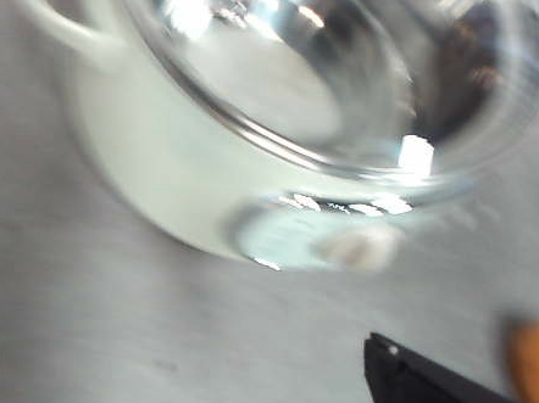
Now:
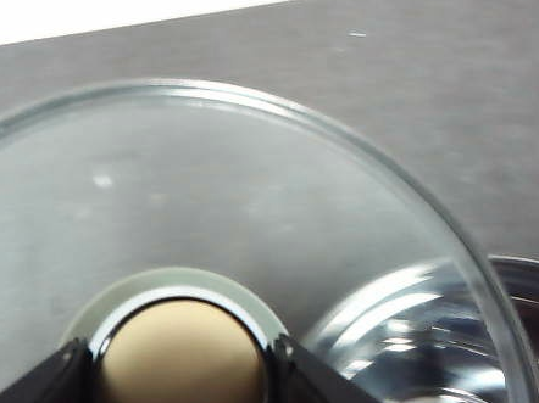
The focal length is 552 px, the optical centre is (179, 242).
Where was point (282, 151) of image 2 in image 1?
out of view
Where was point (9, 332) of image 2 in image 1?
out of view
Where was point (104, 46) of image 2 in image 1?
out of view
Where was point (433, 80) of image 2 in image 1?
out of view
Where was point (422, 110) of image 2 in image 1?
out of view
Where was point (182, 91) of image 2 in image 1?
out of view
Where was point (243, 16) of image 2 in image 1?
out of view
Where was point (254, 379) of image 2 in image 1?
moved
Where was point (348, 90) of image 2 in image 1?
out of view
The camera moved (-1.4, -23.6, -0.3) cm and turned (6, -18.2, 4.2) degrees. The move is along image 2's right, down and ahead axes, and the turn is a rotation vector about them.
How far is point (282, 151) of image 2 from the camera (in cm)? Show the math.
Match in image 1: out of view, so can't triangulate
Depth by eye ~ 47.4 cm
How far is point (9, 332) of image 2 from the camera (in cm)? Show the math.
Match in image 1: out of view, so can't triangulate
Depth by eye ~ 44.6 cm
